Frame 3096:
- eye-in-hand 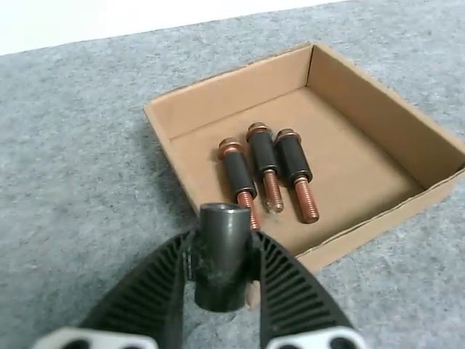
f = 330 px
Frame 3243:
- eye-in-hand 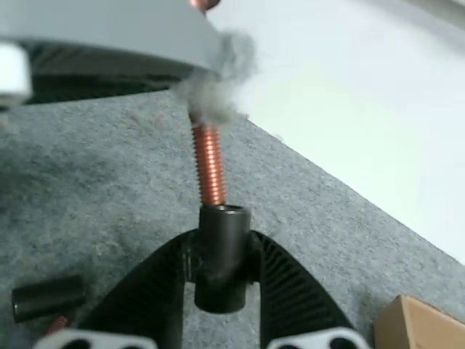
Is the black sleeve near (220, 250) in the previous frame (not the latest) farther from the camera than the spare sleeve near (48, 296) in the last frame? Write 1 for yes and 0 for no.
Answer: 0
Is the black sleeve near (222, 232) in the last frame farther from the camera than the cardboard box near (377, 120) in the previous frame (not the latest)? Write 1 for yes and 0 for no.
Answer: 0
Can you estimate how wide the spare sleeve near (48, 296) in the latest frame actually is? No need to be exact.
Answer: 0.02m.
